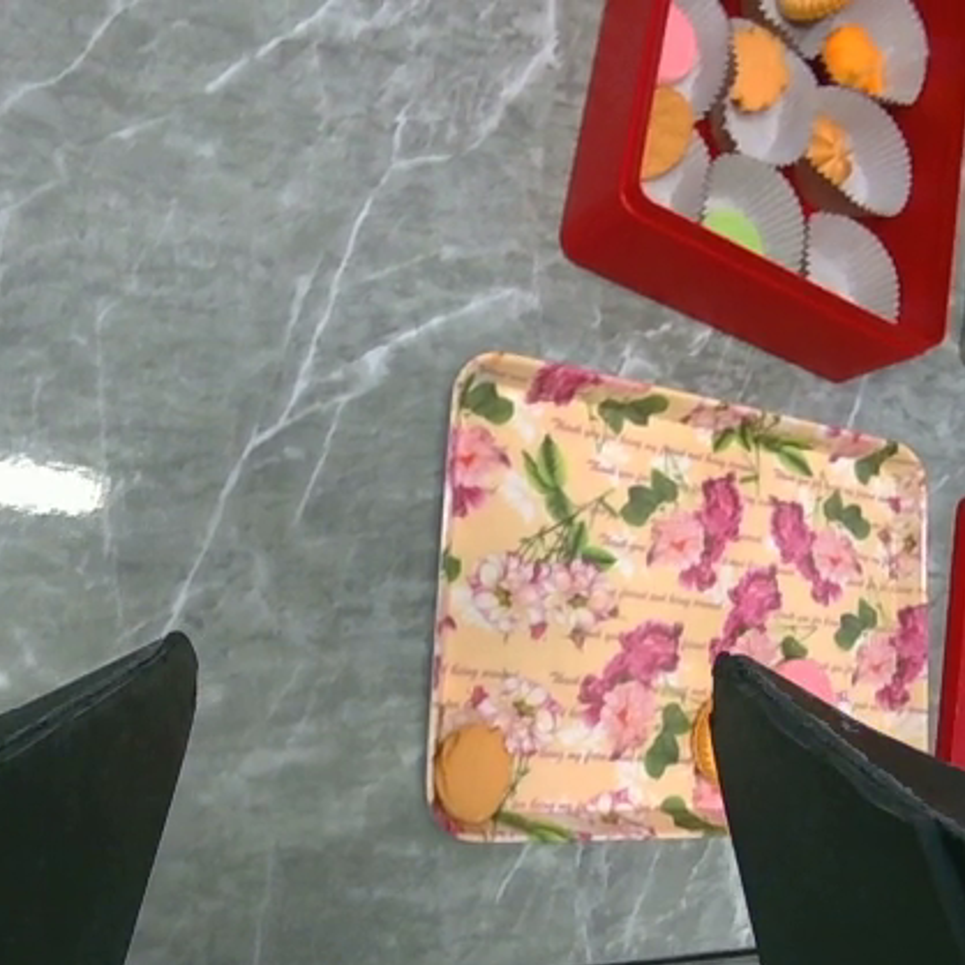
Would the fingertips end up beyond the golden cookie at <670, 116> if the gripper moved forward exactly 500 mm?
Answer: yep
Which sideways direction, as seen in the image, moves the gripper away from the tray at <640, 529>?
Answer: left
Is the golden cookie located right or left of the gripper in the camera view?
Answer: right
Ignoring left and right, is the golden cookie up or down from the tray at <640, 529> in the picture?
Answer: up
